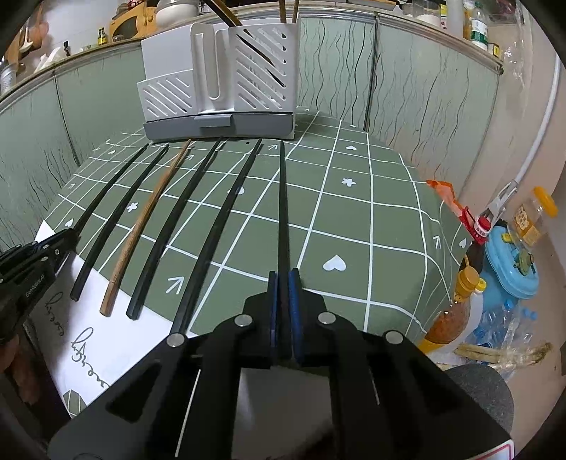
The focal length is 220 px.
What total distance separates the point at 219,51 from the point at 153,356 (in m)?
0.30

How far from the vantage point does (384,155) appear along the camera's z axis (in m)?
0.26

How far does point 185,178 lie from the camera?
21.2cm

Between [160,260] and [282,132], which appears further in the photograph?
[282,132]

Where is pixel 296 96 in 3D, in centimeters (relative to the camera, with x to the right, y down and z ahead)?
(2.0, -16.6, 24.2)

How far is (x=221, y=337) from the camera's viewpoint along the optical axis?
0.07m

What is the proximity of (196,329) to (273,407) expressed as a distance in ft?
0.20

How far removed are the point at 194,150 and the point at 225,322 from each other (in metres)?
0.25

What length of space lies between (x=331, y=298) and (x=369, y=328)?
3.0 centimetres

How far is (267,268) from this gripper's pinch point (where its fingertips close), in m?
0.02

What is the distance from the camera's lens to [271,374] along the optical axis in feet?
0.30

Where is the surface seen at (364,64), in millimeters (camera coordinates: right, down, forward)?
(242, -469, 468)

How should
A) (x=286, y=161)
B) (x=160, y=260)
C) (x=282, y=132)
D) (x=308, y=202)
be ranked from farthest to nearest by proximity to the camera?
(x=282, y=132) > (x=286, y=161) > (x=308, y=202) > (x=160, y=260)

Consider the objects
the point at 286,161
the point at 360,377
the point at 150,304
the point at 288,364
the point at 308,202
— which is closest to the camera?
the point at 360,377

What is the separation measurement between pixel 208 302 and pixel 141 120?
0.99 meters

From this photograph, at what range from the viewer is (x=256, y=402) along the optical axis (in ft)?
0.26

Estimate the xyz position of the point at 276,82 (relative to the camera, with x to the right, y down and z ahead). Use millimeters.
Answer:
(-6, -176, 226)

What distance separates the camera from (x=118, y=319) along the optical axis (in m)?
0.10

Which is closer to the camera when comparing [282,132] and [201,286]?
[201,286]

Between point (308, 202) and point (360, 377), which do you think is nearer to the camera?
point (360, 377)

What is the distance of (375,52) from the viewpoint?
1.396ft

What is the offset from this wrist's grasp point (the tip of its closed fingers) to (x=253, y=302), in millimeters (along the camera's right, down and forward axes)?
(-14, -2, -35)

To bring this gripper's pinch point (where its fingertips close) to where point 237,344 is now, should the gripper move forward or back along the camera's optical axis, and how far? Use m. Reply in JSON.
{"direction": "back", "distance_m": 0.062}

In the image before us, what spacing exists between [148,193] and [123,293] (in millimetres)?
114

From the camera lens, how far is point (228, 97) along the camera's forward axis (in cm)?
24.8

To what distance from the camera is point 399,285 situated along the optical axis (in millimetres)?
127

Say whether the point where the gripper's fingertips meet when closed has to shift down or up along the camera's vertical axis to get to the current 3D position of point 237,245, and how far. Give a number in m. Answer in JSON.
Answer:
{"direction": "up", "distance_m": 0.023}
